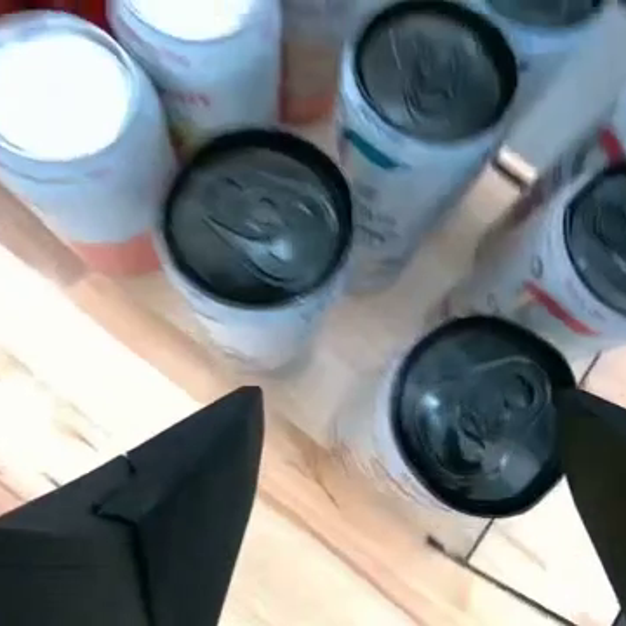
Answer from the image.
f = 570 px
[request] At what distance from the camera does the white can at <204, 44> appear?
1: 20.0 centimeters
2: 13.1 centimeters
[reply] 1
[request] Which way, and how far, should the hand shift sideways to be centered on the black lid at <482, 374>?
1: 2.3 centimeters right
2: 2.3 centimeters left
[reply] 1
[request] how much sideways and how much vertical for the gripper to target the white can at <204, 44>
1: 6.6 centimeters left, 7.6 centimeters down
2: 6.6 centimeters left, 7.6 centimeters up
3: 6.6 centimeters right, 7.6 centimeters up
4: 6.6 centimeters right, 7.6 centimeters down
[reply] 2
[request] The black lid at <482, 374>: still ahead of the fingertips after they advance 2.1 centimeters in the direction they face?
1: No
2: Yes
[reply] 2
